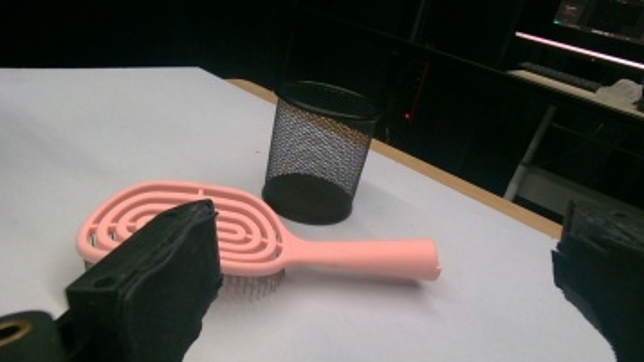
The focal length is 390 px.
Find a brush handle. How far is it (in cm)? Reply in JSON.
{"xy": [404, 258], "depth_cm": 26.2}
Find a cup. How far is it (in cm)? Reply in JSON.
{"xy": [327, 116], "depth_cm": 28.1}
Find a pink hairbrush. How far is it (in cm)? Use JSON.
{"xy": [260, 249], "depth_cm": 24.6}
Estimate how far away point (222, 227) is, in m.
0.24
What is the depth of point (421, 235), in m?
0.35
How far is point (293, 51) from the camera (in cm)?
156.2
